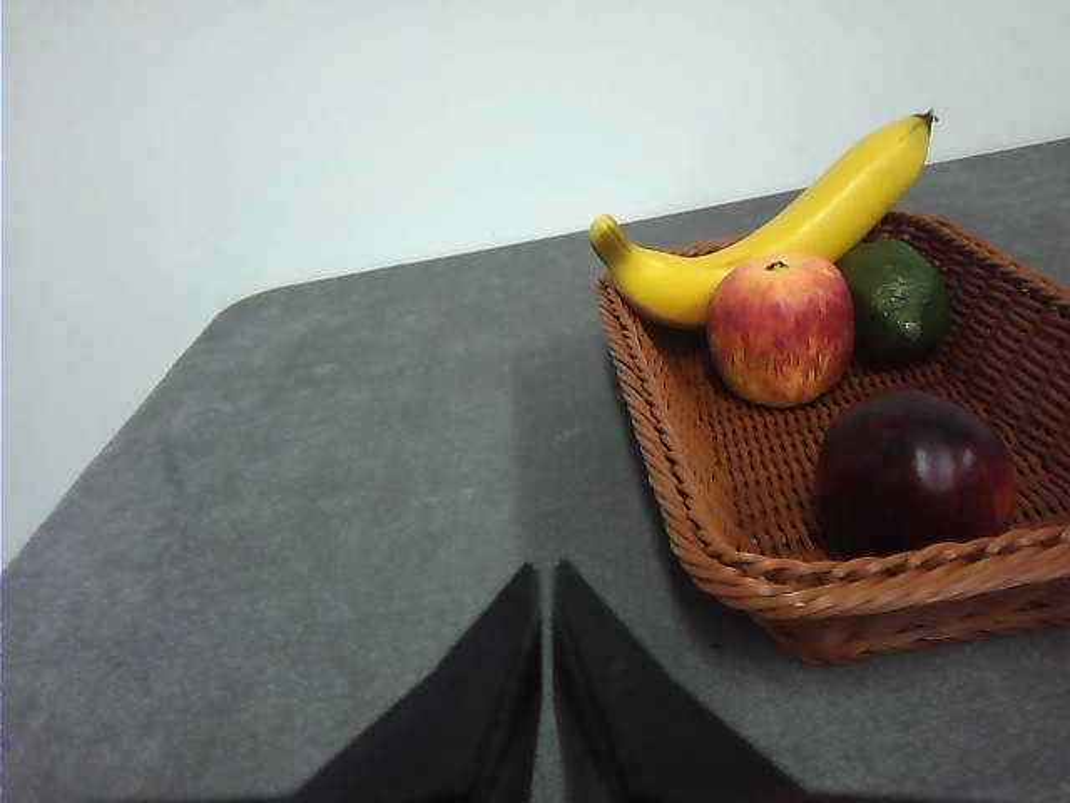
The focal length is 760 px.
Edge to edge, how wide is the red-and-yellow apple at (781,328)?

68 millimeters

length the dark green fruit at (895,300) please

68 millimeters

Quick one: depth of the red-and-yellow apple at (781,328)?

347 millimeters

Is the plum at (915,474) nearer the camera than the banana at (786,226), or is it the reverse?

the plum

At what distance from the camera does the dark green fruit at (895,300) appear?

368 millimeters

